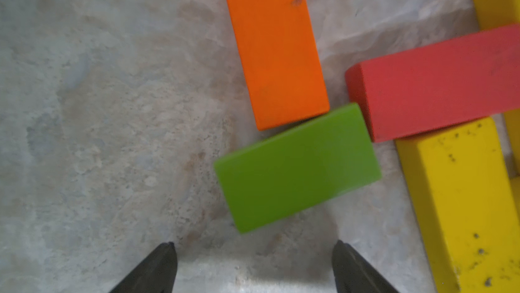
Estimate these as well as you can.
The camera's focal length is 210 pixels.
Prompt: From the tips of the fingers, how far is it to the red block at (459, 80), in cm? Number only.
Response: 10.3

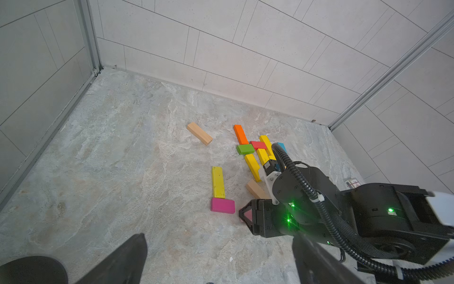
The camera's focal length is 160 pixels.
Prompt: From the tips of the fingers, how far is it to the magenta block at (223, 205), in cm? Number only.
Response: 30.0

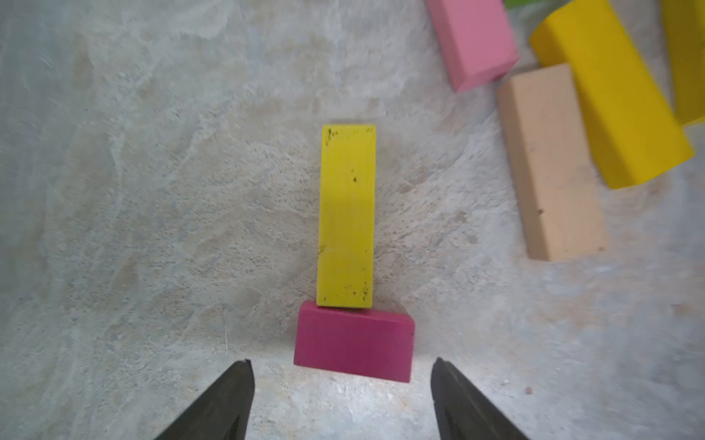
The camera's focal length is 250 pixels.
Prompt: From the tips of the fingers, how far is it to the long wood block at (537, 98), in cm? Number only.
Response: 14.8

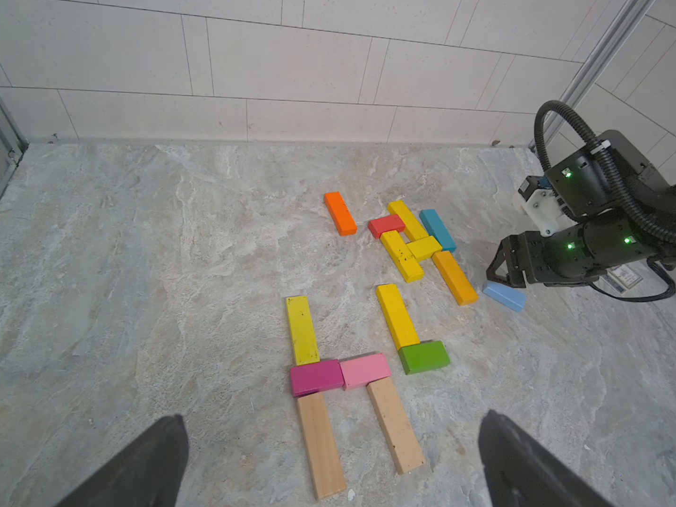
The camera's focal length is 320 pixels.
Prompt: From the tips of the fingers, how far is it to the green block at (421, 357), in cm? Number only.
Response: 32.7

